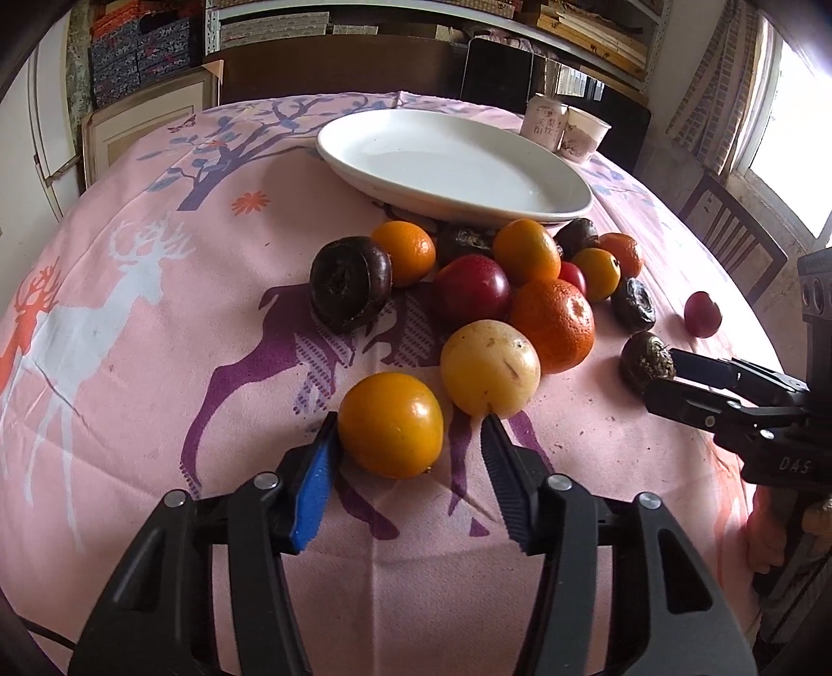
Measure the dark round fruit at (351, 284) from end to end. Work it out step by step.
Physical size ~ 4.2 cm
Edge pixels: (347, 237), (355, 328)
Size in pixels = sqrt((355 - 347)**2 + (328 - 237)**2) = 91 px
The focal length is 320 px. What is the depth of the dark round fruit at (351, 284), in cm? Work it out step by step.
Depth = focal length * physical size / size in pixels = 320 * 4.2 / 91 = 14.8 cm
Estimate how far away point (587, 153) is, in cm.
38.0
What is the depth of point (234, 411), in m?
0.120
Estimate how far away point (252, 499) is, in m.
0.066
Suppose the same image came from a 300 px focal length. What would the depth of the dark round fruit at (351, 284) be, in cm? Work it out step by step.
Depth = focal length * physical size / size in pixels = 300 * 4.2 / 91 = 13.8 cm
